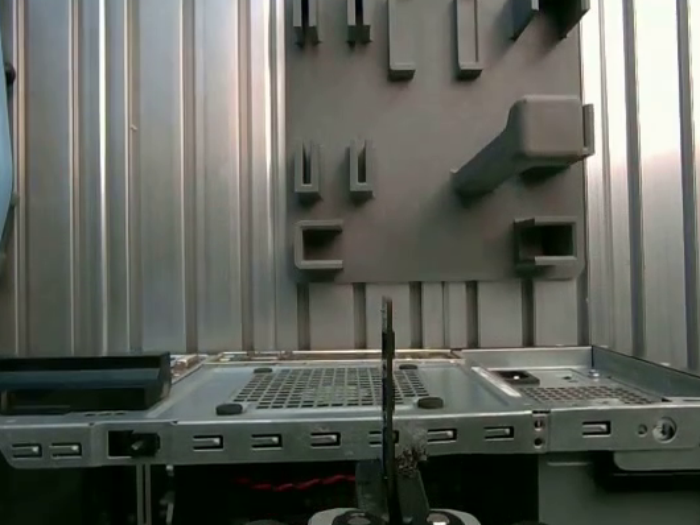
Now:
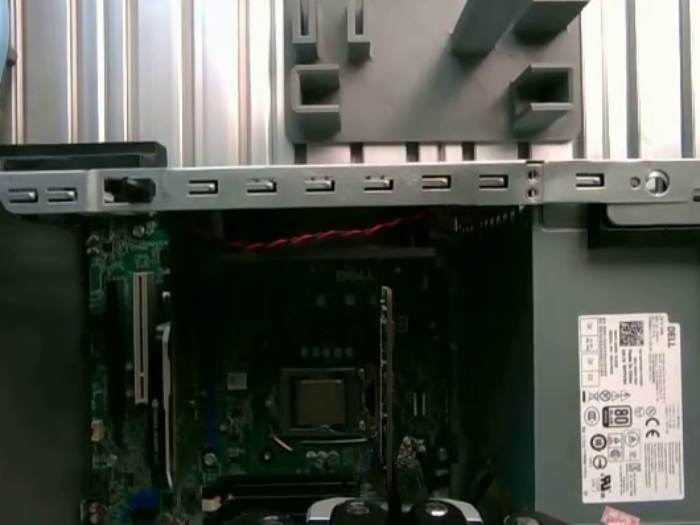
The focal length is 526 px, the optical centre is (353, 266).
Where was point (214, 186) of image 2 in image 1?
[219, 441]
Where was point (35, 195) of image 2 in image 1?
[38, 450]
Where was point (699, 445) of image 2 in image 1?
out of view
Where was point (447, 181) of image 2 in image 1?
[452, 433]
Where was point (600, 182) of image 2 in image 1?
[606, 430]
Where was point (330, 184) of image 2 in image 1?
[336, 438]
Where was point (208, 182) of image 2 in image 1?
[212, 437]
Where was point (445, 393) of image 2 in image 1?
out of view
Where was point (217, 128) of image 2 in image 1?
[219, 267]
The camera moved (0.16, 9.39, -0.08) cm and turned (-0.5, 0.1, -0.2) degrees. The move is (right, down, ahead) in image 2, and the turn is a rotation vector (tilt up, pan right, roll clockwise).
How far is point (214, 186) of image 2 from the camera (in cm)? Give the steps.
In image 1: (219, 441)
Lens distortion: small
With the camera's turn undone = (219, 441) rotated by (0.5, -0.1, 0.2) degrees = (218, 436)
Parallax in y = 436 - 186 = 250 px
Pixels from centre = 436 - 266 = 170 px
Depth = (focal length × move down - pixels from centre × move ahead) / parallax = (526 × 9.39 - 170 × (-0.08)) / 250 = (4939.14 - (-13.6)) / 250 = 4952.74 / 250 = 19.8 cm
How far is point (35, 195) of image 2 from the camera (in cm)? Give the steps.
In image 1: (38, 450)
Lens distortion: small
With the camera's turn undone = (38, 450) rotated by (0.5, -0.1, 0.2) degrees = (37, 444)
Parallax in y = 444 - 195 = 249 px
Pixels from centre = 444 - 266 = 178 px
Depth = (focal length × move down - pixels from centre × move ahead) / parallax = (526 × 9.39 - 178 × (-0.08)) / 249 = (4939.14 - (-14.24)) / 249 = 4953.38 / 249 = 19.9 cm
